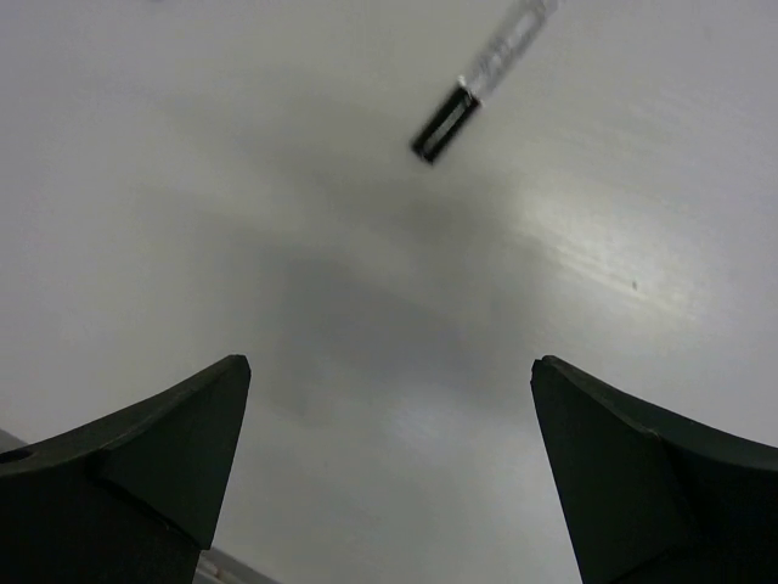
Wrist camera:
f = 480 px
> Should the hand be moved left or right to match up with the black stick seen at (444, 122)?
right
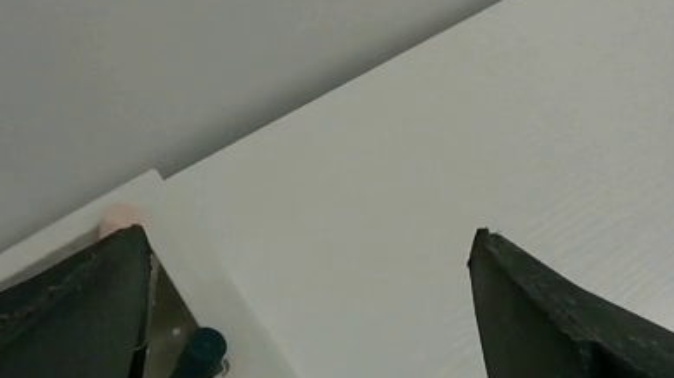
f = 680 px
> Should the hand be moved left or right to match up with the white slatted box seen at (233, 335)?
left
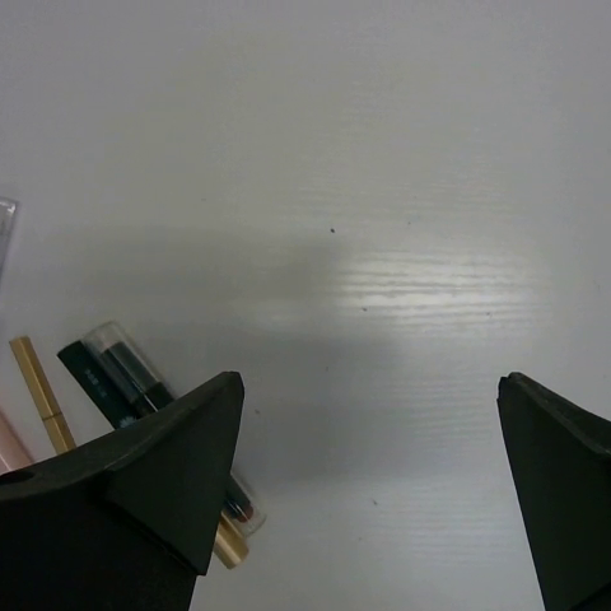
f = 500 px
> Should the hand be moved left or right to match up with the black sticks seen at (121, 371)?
left
